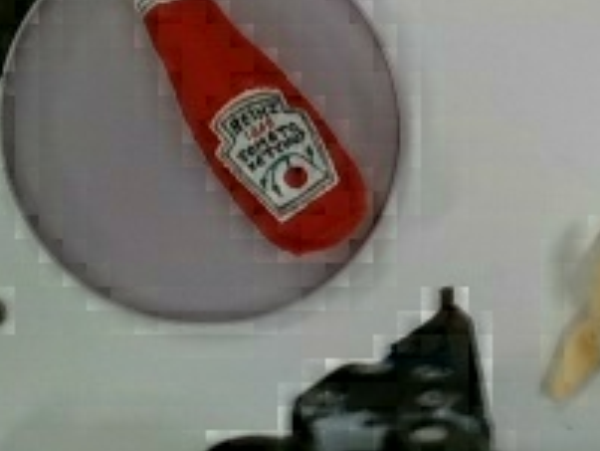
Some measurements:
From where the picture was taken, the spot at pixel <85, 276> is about 55.5 cm away.
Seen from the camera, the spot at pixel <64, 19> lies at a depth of 54.5 cm.
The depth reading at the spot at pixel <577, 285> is 55.3 cm.
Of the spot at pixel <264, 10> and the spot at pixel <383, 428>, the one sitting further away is the spot at pixel <264, 10>.
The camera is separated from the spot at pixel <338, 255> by 54.8 cm.
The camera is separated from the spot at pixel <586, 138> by 55.0 cm.
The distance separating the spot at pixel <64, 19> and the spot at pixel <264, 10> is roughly 11.3 cm.
